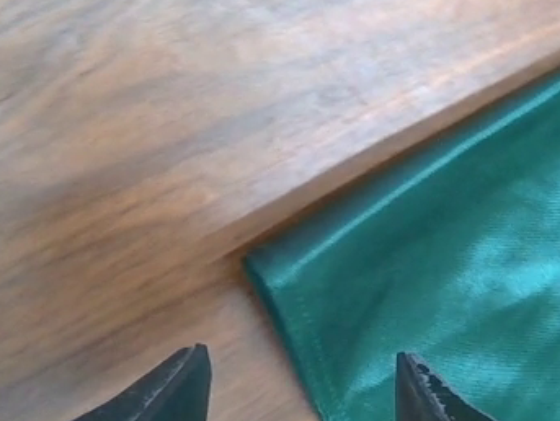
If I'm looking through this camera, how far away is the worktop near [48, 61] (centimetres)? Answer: 17.9cm
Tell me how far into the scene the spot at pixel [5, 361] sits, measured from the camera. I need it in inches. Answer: 7.4in
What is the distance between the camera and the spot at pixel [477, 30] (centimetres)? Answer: 21.0cm
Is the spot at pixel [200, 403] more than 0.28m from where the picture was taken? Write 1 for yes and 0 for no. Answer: 0
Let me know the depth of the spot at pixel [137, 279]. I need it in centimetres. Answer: 19.4cm
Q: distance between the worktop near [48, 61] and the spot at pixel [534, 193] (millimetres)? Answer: 164mm
